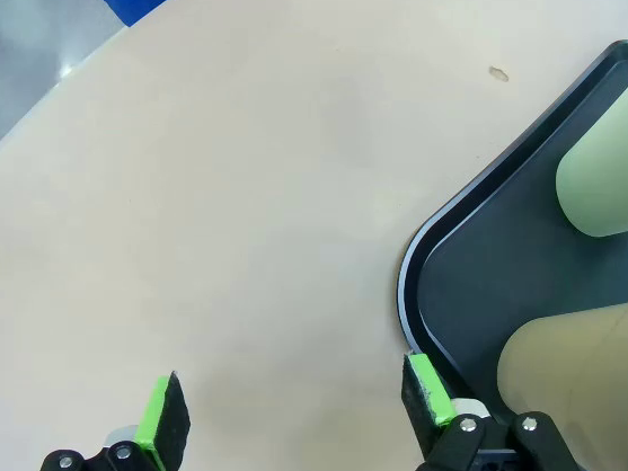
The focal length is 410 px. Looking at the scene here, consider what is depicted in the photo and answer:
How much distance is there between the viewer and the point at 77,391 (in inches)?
9.63

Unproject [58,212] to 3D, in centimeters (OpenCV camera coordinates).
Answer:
(-19.5, -1.7, 27.0)

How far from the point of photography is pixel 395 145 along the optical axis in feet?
0.845

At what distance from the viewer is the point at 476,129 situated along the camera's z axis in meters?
0.255

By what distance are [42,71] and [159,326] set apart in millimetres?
1651

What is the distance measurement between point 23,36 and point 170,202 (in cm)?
188.5

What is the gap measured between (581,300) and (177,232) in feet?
0.894

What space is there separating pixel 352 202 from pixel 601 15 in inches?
11.83

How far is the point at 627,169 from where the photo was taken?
0.160 metres

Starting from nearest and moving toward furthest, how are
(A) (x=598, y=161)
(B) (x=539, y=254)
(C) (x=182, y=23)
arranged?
1. (A) (x=598, y=161)
2. (B) (x=539, y=254)
3. (C) (x=182, y=23)

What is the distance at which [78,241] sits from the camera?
0.866ft

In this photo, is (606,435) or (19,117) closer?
(606,435)

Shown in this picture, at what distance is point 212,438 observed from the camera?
234mm

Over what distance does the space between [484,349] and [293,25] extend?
263 millimetres

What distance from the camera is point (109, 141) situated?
0.276 meters

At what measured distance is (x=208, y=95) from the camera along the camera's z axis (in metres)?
0.275

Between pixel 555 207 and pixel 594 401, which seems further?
pixel 555 207

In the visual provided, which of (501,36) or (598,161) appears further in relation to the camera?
(501,36)

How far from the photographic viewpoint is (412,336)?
9.16 inches

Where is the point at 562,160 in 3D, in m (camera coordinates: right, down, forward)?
(0.172, -0.051, 0.244)

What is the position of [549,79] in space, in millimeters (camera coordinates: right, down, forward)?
(179, -117, 258)

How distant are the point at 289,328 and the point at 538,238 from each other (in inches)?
6.66

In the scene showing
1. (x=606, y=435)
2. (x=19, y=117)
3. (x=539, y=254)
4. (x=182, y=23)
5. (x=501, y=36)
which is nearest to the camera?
(x=606, y=435)
